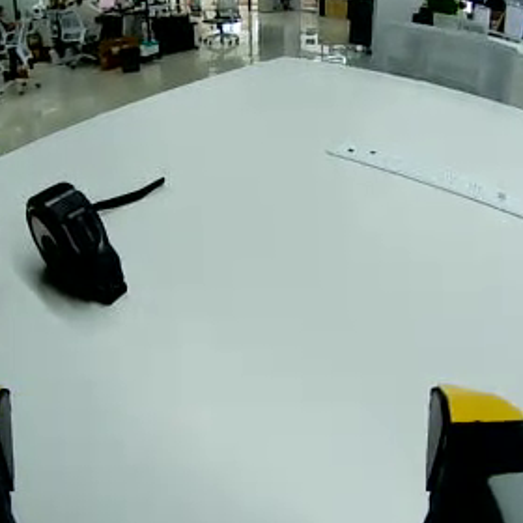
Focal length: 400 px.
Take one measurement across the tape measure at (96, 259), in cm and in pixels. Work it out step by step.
Actual size ≈ 8.2 cm
Edges: (95, 204), (98, 302)
Apparent size = √((98 − 95)² + (302 − 204)²) = 98 px
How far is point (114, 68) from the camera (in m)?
4.52
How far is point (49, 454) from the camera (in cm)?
19.7
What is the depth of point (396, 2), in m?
4.27
